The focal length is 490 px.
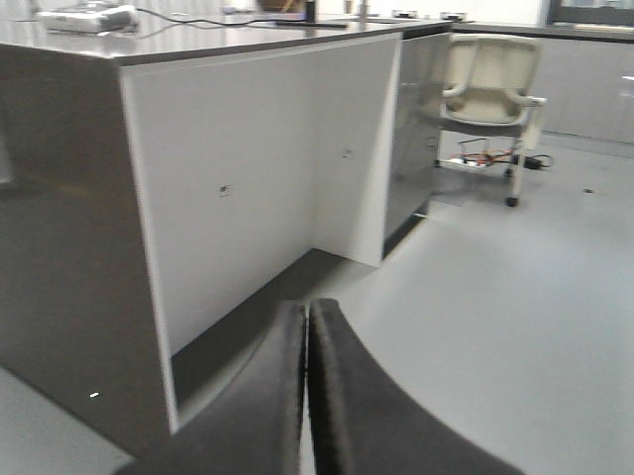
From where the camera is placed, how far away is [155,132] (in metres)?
1.23

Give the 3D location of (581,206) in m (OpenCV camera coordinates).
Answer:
(1.478, -0.051, 2.639)

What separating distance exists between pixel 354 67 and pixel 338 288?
2.662 feet

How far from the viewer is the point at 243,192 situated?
5.266 feet

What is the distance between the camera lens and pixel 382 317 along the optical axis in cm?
167.6

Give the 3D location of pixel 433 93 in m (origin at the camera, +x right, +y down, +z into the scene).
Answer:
(0.549, -0.524, 2.098)

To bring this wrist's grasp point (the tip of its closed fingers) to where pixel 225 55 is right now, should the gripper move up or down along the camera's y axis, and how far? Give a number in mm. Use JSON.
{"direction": "up", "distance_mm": 330}

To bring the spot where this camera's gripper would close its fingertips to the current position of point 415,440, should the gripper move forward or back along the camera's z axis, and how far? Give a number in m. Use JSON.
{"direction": "back", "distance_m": 0.056}

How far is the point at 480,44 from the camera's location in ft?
7.73

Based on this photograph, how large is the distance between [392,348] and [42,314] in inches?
38.55

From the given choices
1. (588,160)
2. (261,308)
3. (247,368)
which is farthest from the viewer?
(588,160)

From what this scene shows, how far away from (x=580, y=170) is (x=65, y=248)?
3177 millimetres

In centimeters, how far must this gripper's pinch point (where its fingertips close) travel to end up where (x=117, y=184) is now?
79.1

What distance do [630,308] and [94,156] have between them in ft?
5.98

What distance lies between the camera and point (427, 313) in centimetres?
170.5

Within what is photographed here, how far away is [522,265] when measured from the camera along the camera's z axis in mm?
2029

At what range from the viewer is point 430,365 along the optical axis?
4.785 feet

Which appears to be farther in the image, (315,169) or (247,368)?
(315,169)

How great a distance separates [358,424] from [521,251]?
7.481ft

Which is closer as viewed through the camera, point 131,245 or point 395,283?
point 131,245

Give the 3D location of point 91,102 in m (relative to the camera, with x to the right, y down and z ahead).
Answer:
(-0.344, -0.183, 0.794)

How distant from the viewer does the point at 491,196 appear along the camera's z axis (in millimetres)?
2748

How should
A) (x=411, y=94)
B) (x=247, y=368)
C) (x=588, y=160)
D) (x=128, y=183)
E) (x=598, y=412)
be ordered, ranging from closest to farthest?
(x=247, y=368) < (x=128, y=183) < (x=598, y=412) < (x=411, y=94) < (x=588, y=160)

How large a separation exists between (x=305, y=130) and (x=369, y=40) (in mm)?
507

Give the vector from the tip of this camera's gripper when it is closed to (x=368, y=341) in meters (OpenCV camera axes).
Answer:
(0.200, 0.370, 1.433)

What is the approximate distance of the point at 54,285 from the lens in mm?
1071
